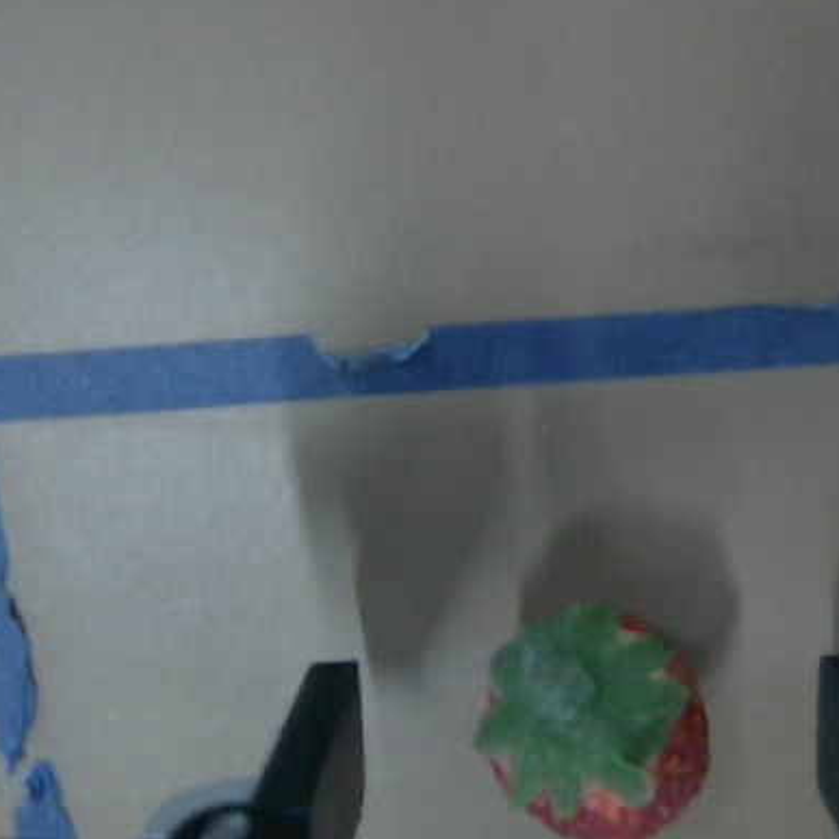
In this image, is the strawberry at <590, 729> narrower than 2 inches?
yep
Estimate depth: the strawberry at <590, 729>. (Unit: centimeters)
13.1 centimeters
